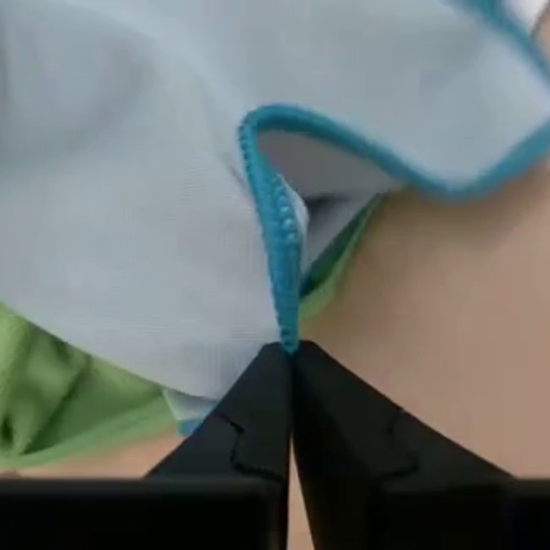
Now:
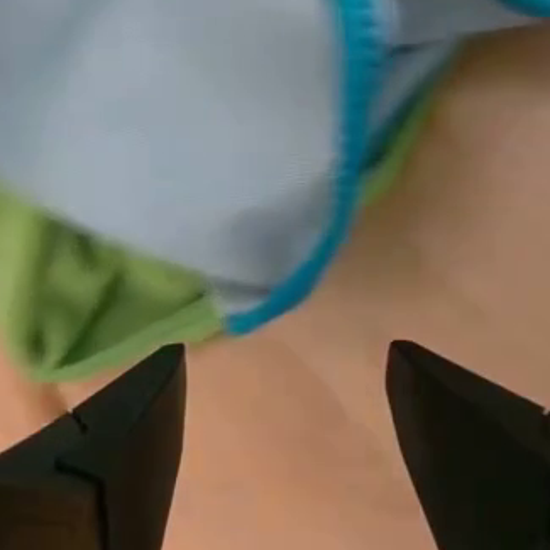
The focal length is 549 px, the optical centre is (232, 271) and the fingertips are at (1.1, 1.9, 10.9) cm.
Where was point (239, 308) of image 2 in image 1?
[190, 414]
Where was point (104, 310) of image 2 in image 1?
[70, 400]
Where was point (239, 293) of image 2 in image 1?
[191, 401]
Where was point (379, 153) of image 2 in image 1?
[317, 280]
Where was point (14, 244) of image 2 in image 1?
out of view
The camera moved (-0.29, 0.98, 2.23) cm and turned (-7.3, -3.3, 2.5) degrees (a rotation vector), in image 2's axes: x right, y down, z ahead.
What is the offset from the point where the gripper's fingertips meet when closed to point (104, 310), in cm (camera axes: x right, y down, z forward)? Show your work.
In image 1: (70, 400)
Lens distortion: small
Without the rotation = (70, 400) rotated by (7.3, 3.3, -2.5) degrees = (111, 333)
Shift in y = 333 − 310 = 23 px
Pixels from centre = 333 − 271 = 62 px
Depth = (focal length × move down − pixels from centre × move ahead) ÷ shift = (549 × 0.98 − 62 × 2.23) ÷ 23 = (538.02 − 138.26) ÷ 23 = 399.76 ÷ 23 = 17.4 cm
Right of the camera = (x − centre x) × depth ÷ focal length = (104 − 232) × 17.4 ÷ 549 = -4.1 cm
Down from the camera = (y − centre y) × depth ÷ focal length = (310 − 271) × 17.4 ÷ 549 = 1.2 cm
From the fingertips = (right, down, depth) − fingertips = (-4.1, 1.2, 17.4) − (1.1, 1.9, 10.9) = (-5.2, -0.7, 6.5) cm
Is that point where the fingertips would close? no
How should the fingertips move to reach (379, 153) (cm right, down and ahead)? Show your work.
In image 1: (317, 280)
Lens distortion: small
Without the rotation = (317, 280) rotated by (7.3, 3.3, -2.5) degrees = (349, 205)
Shift in y = 205 − 153 = 52 px
Pixels from centre = 205 − 271 = -66 px
Depth = (focal length × move down − pixels from centre × move ahead) ÷ shift = (549 × 0.98 − (-66) × 2.23) ÷ 52 = (538.02 − (-147.18)) ÷ 52 = 685.2 ÷ 52 = 13.2 cm
Right of the camera = (x − centre x) × depth ÷ focal length = (379 − 232) × 13.2 ÷ 549 = 3.5 cm
Down from the camera = (y − centre y) × depth ÷ focal length = (153 − 271) × 13.2 ÷ 549 = -2.8 cm
From the fingertips = (right, down, depth) − fingertips = (3.5, -2.8, 13.2) − (1.1, 1.9, 10.9) = (2.4, -4.7, 2.3) cm
Is that point where the fingertips would close? no
